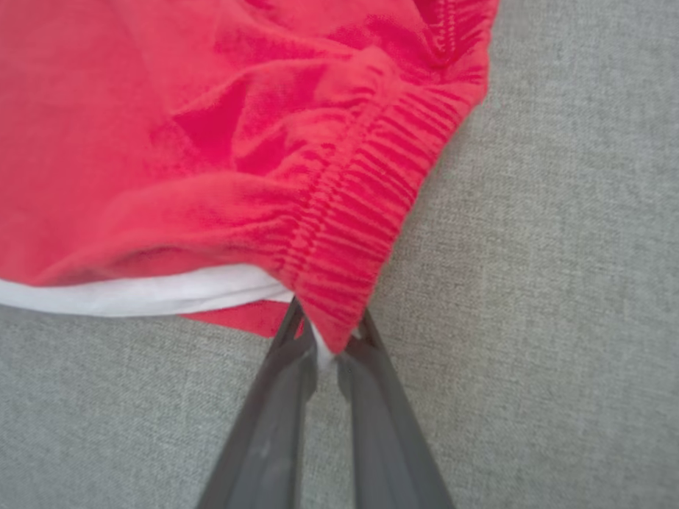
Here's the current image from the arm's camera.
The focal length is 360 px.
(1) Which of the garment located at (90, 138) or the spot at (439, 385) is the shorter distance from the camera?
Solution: The spot at (439, 385)
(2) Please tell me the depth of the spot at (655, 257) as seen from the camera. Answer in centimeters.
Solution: 9.8 cm
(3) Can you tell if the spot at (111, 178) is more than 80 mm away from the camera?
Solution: Yes
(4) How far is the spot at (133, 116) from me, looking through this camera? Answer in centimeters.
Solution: 13.0 cm
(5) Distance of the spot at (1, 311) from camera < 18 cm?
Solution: Yes
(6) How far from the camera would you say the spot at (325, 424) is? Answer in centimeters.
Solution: 10.1 cm
